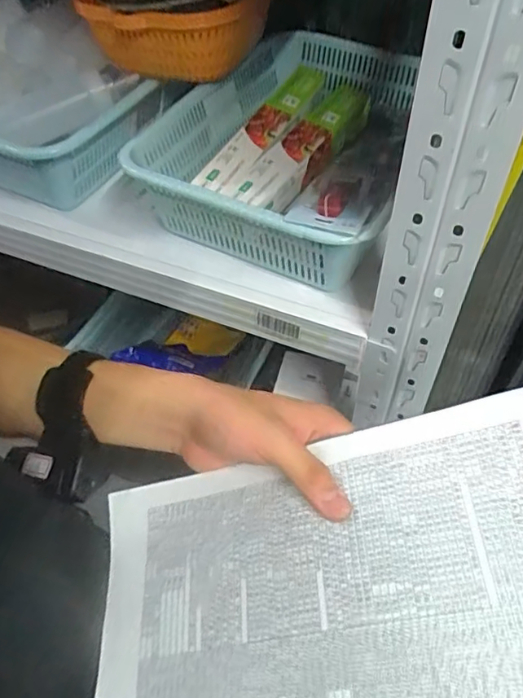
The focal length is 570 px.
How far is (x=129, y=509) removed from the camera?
0.411 m

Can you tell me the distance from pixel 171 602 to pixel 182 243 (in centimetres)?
42.3

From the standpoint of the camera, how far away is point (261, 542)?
358 mm

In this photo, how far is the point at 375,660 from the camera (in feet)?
0.980

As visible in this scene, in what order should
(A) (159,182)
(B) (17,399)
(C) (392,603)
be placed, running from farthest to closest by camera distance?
(A) (159,182) → (B) (17,399) → (C) (392,603)

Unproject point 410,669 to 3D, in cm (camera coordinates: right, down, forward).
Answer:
(7.4, 15.6, 28.9)

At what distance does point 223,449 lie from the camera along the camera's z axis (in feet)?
1.202

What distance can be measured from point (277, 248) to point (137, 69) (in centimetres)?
29.3

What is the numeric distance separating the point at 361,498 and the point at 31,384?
0.241m

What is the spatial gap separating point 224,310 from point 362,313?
15.9cm

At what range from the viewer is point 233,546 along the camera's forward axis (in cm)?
36.6

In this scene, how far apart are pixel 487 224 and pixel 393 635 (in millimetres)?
301

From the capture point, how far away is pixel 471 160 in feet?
1.290

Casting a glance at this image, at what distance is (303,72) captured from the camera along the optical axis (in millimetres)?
728

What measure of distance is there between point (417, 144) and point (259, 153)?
0.291 meters

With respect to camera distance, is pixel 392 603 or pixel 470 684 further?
pixel 392 603

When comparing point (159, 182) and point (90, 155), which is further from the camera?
point (90, 155)

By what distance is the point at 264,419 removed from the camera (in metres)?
0.350

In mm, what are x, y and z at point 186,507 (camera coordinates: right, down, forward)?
(-49, 105, 394)

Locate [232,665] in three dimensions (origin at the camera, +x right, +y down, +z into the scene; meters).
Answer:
(-0.015, 0.175, 0.334)

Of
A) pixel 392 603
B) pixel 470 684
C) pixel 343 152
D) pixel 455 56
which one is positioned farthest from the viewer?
pixel 343 152

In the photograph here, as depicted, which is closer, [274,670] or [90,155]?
[274,670]

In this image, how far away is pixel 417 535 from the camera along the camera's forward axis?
31.7cm
